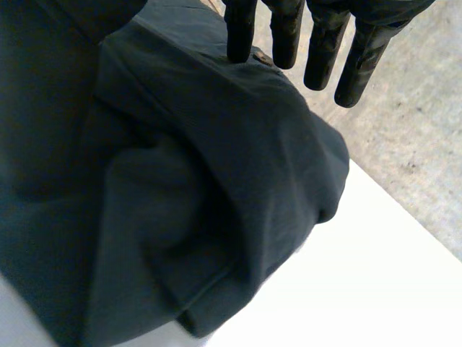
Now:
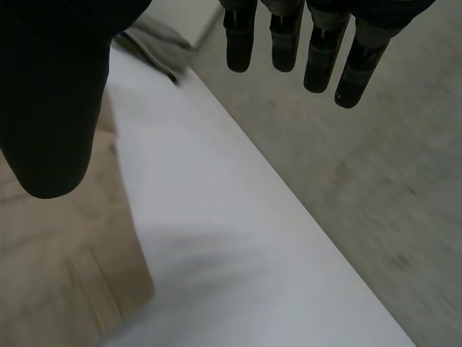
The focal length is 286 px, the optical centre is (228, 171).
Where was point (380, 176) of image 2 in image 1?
[392, 100]
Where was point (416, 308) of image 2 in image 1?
[424, 201]
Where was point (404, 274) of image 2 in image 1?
[414, 176]
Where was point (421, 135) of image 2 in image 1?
[427, 61]
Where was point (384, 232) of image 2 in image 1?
[397, 146]
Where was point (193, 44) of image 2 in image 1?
out of view
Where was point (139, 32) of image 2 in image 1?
out of view
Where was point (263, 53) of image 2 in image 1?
out of view
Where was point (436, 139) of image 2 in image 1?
[439, 63]
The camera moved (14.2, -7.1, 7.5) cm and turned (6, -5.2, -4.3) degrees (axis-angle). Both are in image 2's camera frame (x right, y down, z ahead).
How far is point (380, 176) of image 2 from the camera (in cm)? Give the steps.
Match in image 1: (392, 100)
Lens distortion: small
Without the rotation = (392, 100) rotated by (-6, 5.2, 4.3) degrees = (429, 142)
Shift in x = 429 - 380 = 49 px
Pixels from centre = 429 - 228 = 201 px
Depth = (focal length · move right - pixels from centre · move ahead) / shift = (286 · 14.2 - 201 · 7.5) / 49 = (4061.2 - 1507.5) / 49 = 2553.7 / 49 = 52.1 cm
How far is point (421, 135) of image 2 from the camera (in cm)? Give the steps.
Match in image 1: (427, 61)
Lens distortion: small
Without the rotation = (427, 61) rotated by (-6, 5.2, 4.3) degrees = (468, 104)
Shift in x = 468 - 421 = 47 px
Pixels from centre = 468 - 228 = 240 px
Depth = (focal length · move right - pixels from centre · move ahead) / shift = (286 · 14.2 - 240 · 7.5) / 47 = (4061.2 - 1800) / 47 = 2261.2 / 47 = 48.1 cm
